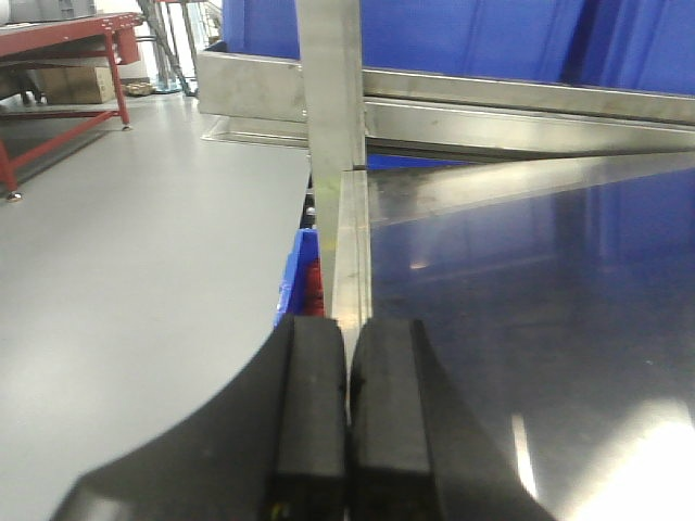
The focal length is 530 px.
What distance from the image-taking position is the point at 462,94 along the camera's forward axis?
618 mm

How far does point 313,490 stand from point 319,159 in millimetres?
544

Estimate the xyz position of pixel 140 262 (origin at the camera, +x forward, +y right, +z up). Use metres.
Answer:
(1.954, -0.707, -0.093)

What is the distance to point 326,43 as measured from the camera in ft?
1.789

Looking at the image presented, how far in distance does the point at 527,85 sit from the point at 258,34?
1.073ft

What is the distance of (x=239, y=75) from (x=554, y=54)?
400mm

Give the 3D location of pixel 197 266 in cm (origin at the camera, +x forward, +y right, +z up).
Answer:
(189.4, -48.8, -10.5)

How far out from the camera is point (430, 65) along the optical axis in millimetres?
695

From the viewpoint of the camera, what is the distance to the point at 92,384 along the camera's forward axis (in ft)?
4.472

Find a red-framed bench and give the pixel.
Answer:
[65,45]

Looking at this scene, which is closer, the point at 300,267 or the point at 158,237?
the point at 300,267

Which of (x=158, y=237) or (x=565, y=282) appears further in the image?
(x=158, y=237)

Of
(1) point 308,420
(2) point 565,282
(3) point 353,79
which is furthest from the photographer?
(3) point 353,79

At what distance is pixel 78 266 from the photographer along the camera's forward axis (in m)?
1.947

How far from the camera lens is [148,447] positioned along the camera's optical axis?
0.074 metres

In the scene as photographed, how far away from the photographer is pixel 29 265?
1.979m

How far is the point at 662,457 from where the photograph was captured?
242mm

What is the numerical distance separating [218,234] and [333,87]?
5.347 ft
